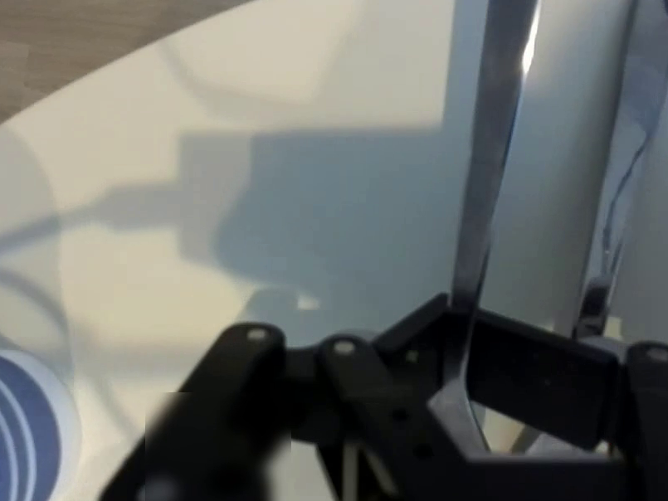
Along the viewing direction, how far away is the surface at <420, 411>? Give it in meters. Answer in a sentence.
From the viewpoint of this photo, the surface at <420, 411> is 0.099 m away.

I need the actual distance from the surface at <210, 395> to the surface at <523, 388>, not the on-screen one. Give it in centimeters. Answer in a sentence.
As the crow flies, the surface at <210, 395> to the surface at <523, 388> is 5.6 cm.

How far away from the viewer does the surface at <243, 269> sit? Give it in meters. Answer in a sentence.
In this image, the depth of the surface at <243, 269> is roughly 0.199 m.

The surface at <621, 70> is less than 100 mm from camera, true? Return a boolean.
false

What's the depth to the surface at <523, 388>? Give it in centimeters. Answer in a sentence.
The camera is separated from the surface at <523, 388> by 10.8 cm.

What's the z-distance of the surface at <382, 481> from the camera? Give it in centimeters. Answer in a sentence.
The distance from the camera to the surface at <382, 481> is 9.1 cm.

